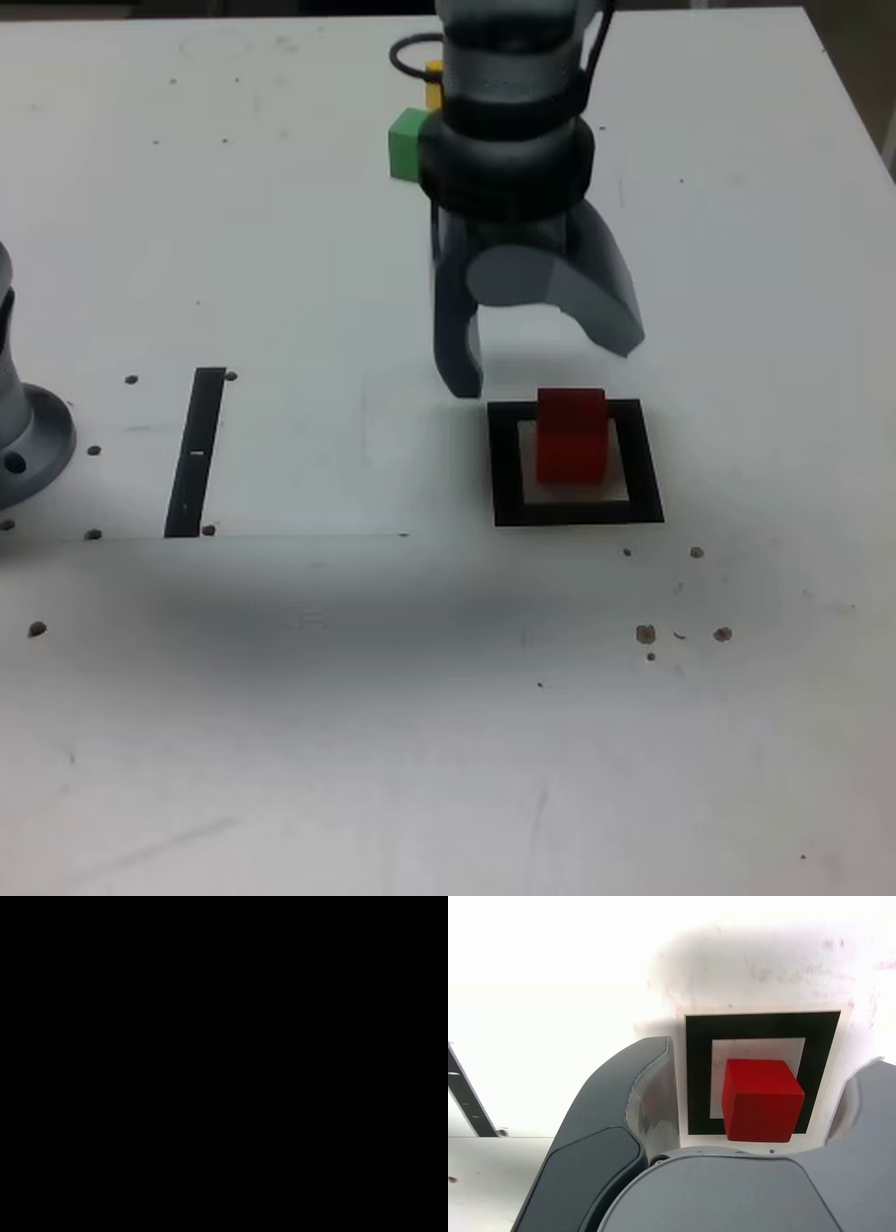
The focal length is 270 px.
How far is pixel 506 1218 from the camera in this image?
0.314 meters

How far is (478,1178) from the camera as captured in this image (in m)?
0.277

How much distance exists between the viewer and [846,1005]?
0.167 meters

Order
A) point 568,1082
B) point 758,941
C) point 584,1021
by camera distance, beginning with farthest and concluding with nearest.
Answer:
point 568,1082 → point 584,1021 → point 758,941

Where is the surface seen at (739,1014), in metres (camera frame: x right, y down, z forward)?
(0.044, -0.032, 0.174)

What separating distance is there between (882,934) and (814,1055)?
0.077m

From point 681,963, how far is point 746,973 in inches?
1.51

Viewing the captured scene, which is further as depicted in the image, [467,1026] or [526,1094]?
[526,1094]

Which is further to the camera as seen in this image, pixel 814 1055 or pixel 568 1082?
pixel 568 1082

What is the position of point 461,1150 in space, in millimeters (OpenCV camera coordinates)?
(-197, 81, 255)

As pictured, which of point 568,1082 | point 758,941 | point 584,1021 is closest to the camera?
point 758,941

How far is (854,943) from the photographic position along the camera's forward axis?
5.87 inches

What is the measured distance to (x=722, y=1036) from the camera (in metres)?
0.182

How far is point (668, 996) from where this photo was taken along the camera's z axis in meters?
0.170

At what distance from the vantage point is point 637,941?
0.154m

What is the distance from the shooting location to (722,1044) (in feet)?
0.608

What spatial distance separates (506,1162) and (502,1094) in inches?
3.47

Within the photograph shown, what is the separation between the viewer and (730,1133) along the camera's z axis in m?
0.174

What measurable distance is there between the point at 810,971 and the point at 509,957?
0.586ft

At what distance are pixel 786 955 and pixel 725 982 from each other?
0.121 ft

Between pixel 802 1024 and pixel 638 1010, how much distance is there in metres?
0.105

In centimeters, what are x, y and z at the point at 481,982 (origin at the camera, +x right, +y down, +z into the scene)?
(-11.9, -5.1, 17.0)

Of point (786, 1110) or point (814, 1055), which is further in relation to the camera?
point (814, 1055)
